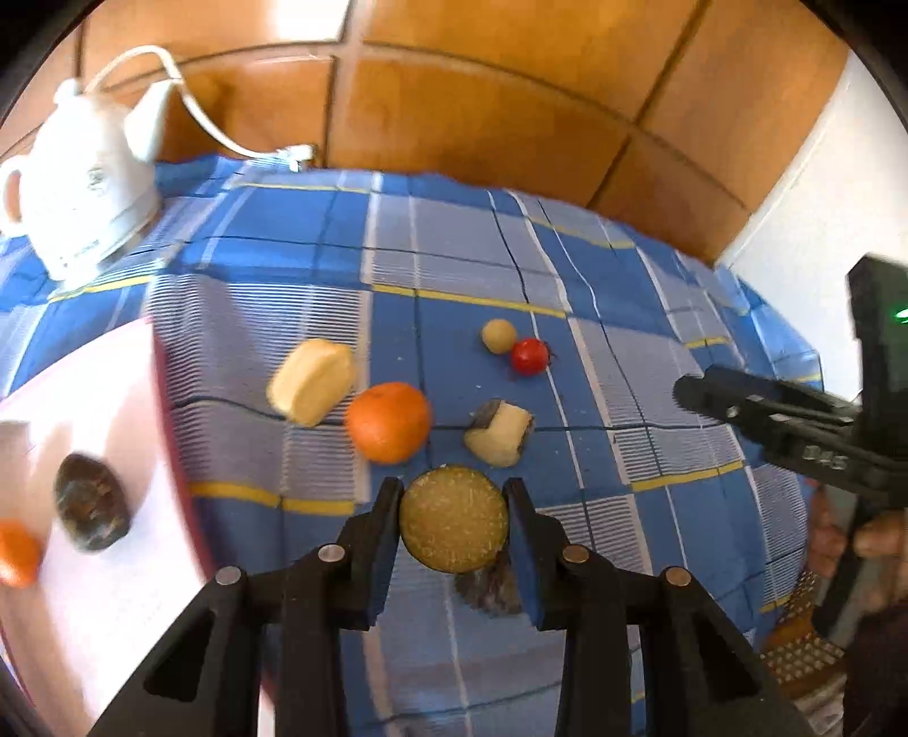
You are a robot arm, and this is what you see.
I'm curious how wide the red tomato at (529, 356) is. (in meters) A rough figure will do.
That'd be about 0.03m.

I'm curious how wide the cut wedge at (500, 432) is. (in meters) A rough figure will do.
That'd be about 0.03m.

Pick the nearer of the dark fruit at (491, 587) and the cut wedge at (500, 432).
The dark fruit is closer to the camera.

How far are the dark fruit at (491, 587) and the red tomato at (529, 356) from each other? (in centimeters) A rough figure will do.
It comes to 15cm.

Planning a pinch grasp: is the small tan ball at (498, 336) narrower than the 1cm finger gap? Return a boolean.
false

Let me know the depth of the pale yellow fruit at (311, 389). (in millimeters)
It's 168mm away.

